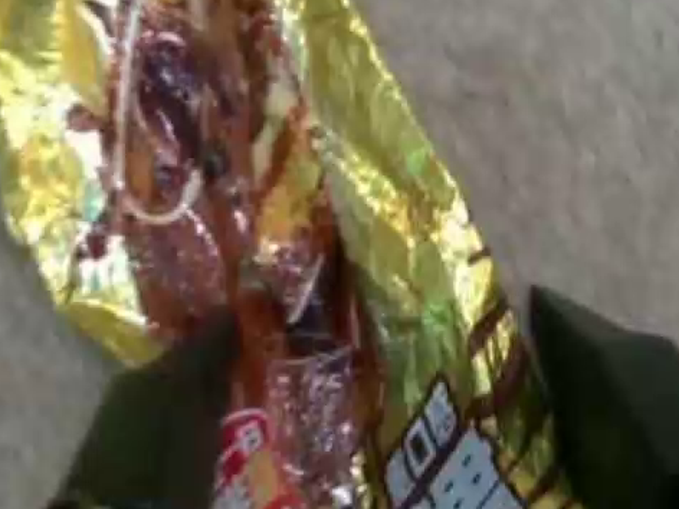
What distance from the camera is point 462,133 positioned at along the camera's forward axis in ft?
0.43

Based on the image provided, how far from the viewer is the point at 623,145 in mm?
134

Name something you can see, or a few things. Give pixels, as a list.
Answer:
- gold-brown snack wrapper [246, 194]

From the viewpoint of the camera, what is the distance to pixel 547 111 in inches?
5.28

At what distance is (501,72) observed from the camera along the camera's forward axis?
135 millimetres

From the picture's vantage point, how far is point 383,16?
136 millimetres

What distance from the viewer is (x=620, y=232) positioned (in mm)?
130

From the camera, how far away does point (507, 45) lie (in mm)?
137
